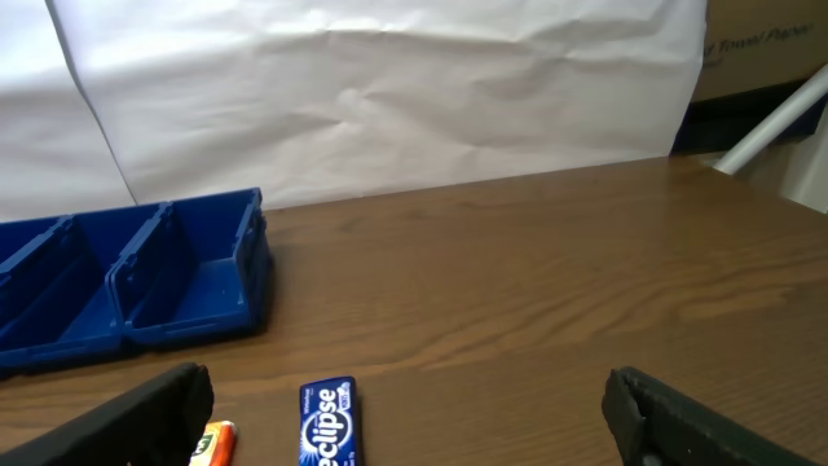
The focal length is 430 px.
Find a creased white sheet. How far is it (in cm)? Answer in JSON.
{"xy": [315, 99], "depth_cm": 53.6}
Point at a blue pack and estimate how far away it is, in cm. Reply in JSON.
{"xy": [329, 434], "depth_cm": 26.0}
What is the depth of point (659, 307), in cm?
36.8
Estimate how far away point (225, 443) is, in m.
0.269
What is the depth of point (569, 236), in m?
0.485
